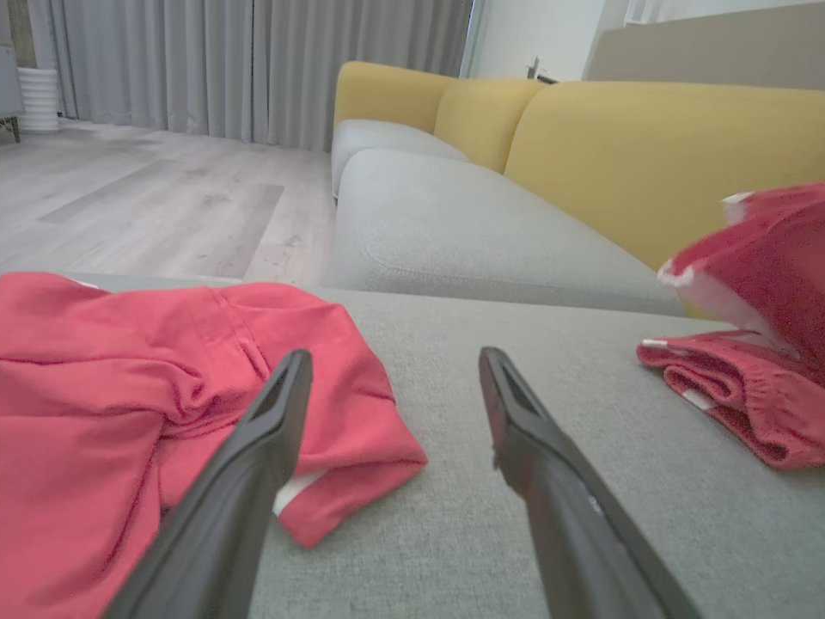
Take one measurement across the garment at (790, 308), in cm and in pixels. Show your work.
Physical size ≈ 16.8 cm
Edges: (790, 187), (790, 467)
Apparent size = 467 - 187 = 280 px
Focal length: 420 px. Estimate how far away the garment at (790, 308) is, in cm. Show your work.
Distance from the camera = focal length · physical size / apparent size = 420 · 16.8 / 280 = 25.2 cm
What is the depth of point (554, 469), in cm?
7.2
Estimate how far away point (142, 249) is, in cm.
126.9
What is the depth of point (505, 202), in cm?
91.7
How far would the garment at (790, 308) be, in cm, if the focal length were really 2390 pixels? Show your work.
Distance from the camera = focal length · physical size / apparent size = 2390 · 16.8 / 280 = 143.4 cm
